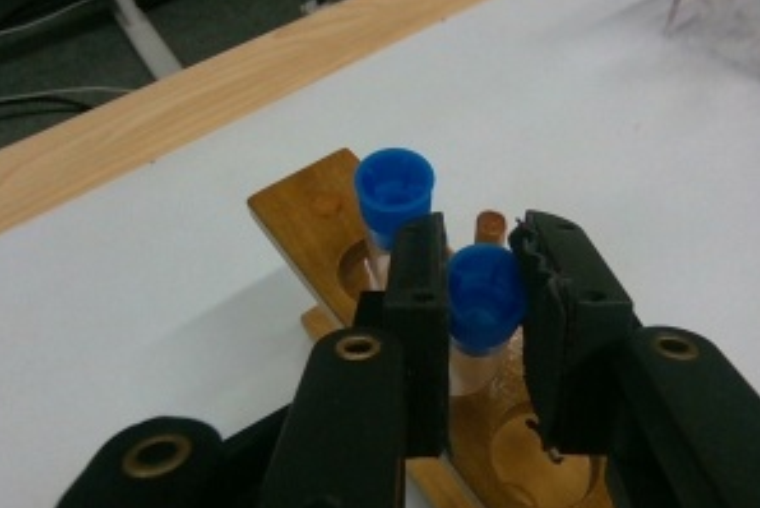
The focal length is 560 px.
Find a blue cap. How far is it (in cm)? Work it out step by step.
Pixel: (485, 274)
Edge pixels: (487, 246), (487, 351)
Apparent size = 351 - 246 = 105 px
Real size ≈ 1.7 cm
Depth = focal length × real size / apparent size = 560 × 1.7 / 105 = 9.1 cm
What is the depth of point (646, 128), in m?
0.296
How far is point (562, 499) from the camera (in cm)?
11.0
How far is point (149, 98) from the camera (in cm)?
36.2
